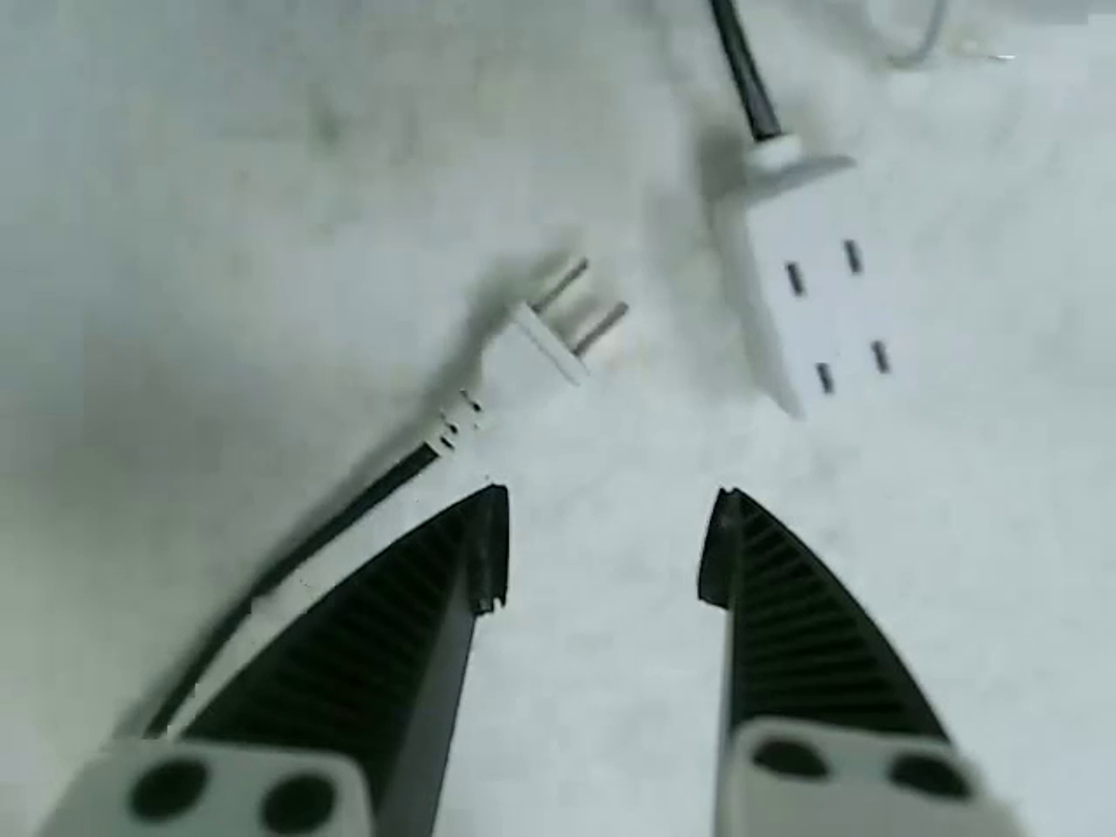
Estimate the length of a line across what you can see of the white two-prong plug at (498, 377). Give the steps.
Physical size ≈ 4.7 cm
Edge pixels: (440, 418), (602, 306)
Apparent size = √((602 - 440)² + (418 - 306)²) = 197 px
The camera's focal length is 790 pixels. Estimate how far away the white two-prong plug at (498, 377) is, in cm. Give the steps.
Distance from the camera = focal length · physical size / apparent size = 790 · 4.7 / 197 = 18.8 cm
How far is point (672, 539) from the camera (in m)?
0.199
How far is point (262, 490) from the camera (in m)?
0.195
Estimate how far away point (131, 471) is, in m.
0.193
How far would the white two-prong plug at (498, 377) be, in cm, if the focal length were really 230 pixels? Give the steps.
Distance from the camera = focal length · physical size / apparent size = 230 · 4.7 / 197 = 5.5 cm
